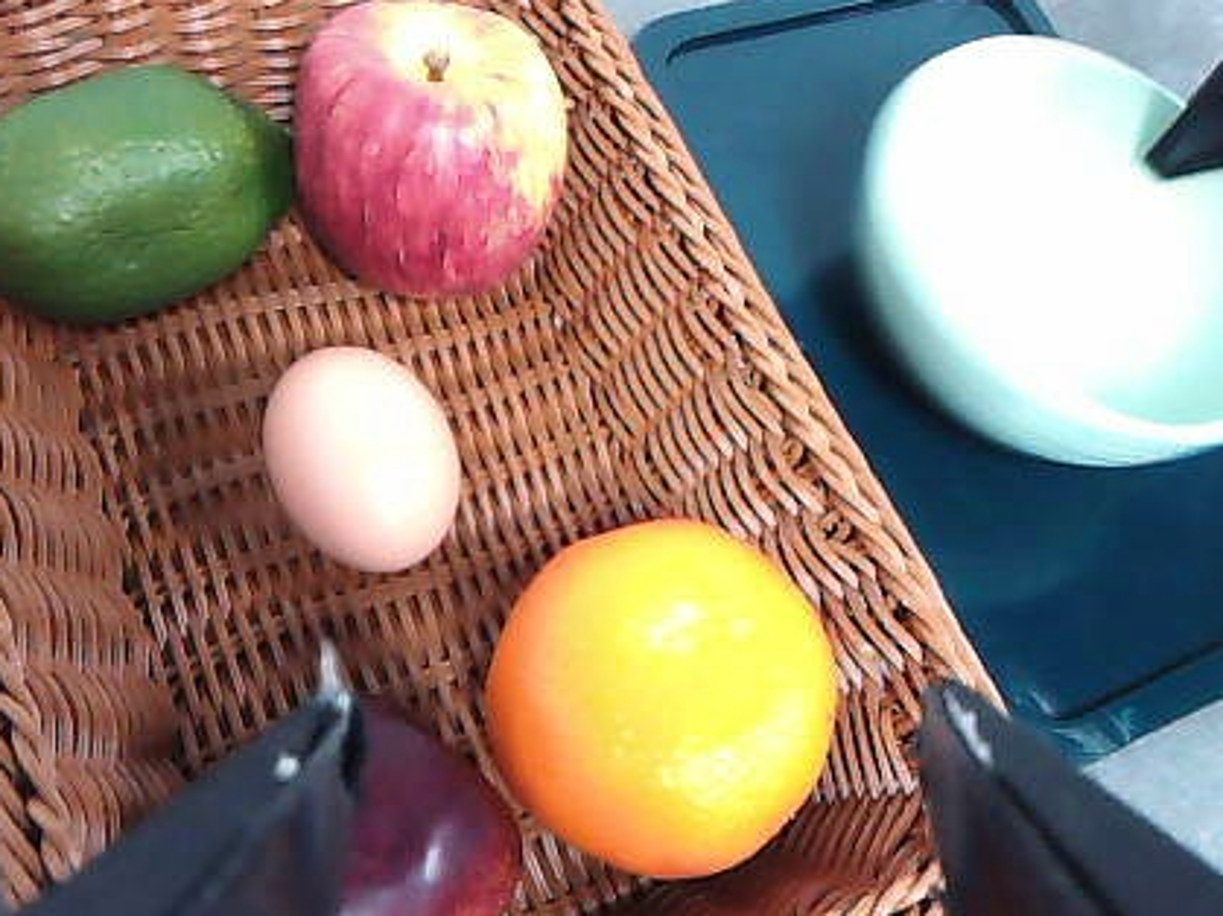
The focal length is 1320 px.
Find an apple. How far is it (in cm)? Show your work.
Position in the image: (430, 100)
Edge pixels: (430, 1), (430, 296)
Span in pixels = 296 − 1 = 295 px
True span ≈ 7.6 cm
Depth = focal length × true span ÷ span in pixels = 1320 × 7.6 ÷ 295 = 34.0 cm
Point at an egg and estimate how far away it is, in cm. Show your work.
Position in the image: (360, 439)
Edge pixels: (361, 348), (361, 567)
Span in pixels = 567 − 348 = 219 px
True span ≈ 5.4 cm
Depth = focal length × true span ÷ span in pixels = 1320 × 5.4 ÷ 219 = 32.5 cm
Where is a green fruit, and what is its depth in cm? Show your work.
Position in the image: (126, 188)
Edge pixels: (80, 84), (158, 304)
Span in pixels = √((158 − 80)² + (304 − 84)²) = 233 px
True span ≈ 5.5 cm
Depth = focal length × true span ÷ span in pixels = 1320 × 5.5 ÷ 233 = 31.2 cm
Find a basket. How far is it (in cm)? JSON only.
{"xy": [132, 611], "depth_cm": 31.6}
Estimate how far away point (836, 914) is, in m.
0.269
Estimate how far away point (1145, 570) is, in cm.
39.5
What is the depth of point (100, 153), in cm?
31.4
